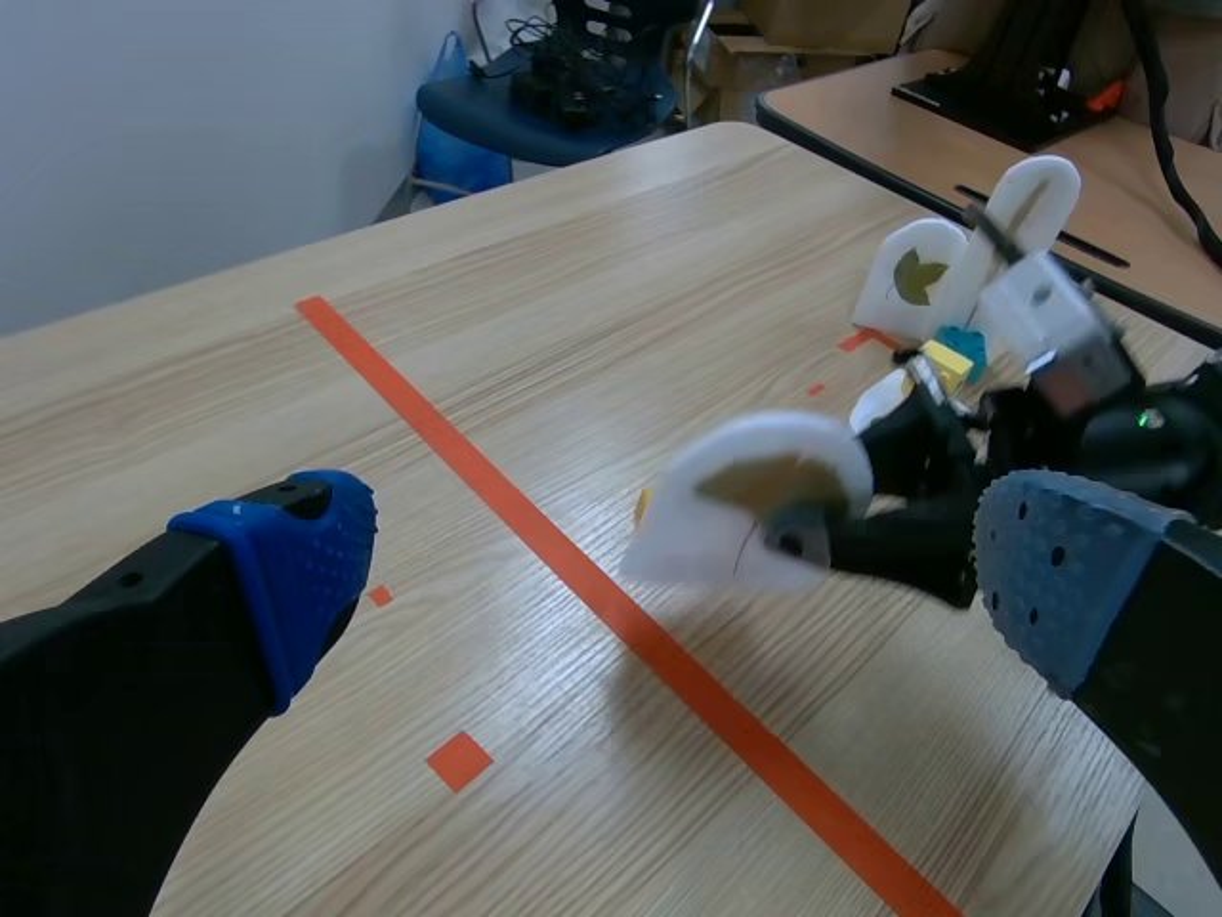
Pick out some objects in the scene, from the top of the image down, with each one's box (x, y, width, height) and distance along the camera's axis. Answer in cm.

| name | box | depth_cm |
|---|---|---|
| blue chair | [416, 0, 287, 166] | 152.7 |
| black monitor stand | [892, 0, 217, 153] | 95.2 |
| cardboard box | [691, 13, 172, 111] | 222.8 |
| blue plastic bag | [414, 32, 98, 171] | 194.7 |
| yellow block | [920, 340, 54, 55] | 47.6 |

